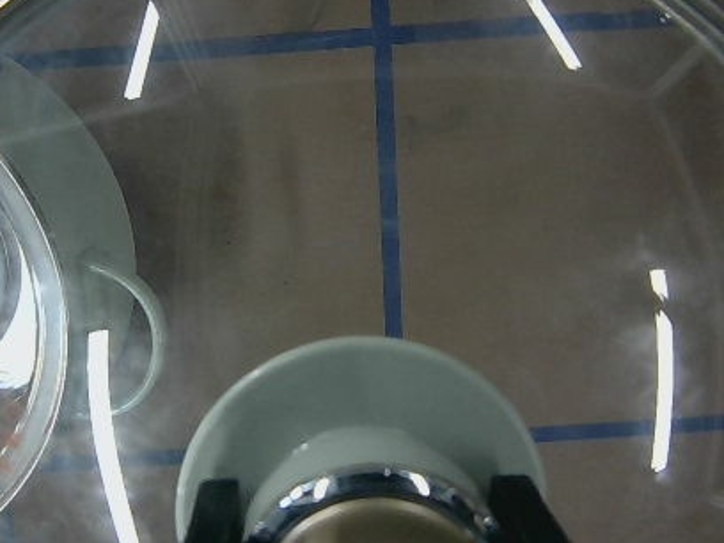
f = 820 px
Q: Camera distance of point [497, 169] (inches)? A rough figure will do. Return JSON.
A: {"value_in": 17}
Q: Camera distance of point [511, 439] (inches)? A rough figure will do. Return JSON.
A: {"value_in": 6}
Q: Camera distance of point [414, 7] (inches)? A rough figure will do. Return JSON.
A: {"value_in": 15}
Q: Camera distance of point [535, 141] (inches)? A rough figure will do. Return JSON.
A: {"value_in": 16}
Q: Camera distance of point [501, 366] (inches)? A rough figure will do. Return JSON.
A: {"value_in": 19}
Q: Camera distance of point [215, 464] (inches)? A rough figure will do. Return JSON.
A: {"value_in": 6}
